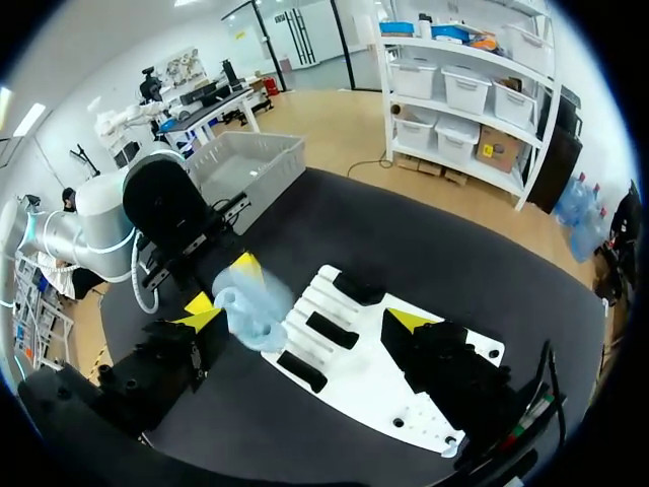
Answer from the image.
Give me the depth of pixel (x=284, y=276). [cm] No need to be exact. Reply in plain English. -> The scene depth at pixel (x=284, y=276) is 32cm.
which one closer to camera, pixel (x=428, y=220) or pixel (x=210, y=388)? Reply in plain English. -> Comparing pixel (x=428, y=220) and pixel (x=210, y=388), the smaller distance from the camera belongs to pixel (x=210, y=388).
Of pixel (x=220, y=182) and pixel (x=399, y=353), which sits deeper in the scene? Reply in plain English. -> For pixel (x=220, y=182) versus pixel (x=399, y=353), the deeper object is pixel (x=220, y=182).
Estimate the distance from the camera to pixel (x=178, y=246). [cm] No need to be exact. Reply in plain English. -> Along the camera's viewing axis, pixel (x=178, y=246) is 17cm out.
If I drew a straight line from pixel (x=366, y=171) to pixel (x=178, y=246), how long would it be? [cm] No need to be exact. Reply in plain English. -> Pixel (x=366, y=171) and pixel (x=178, y=246) sit about 161cm from each other.
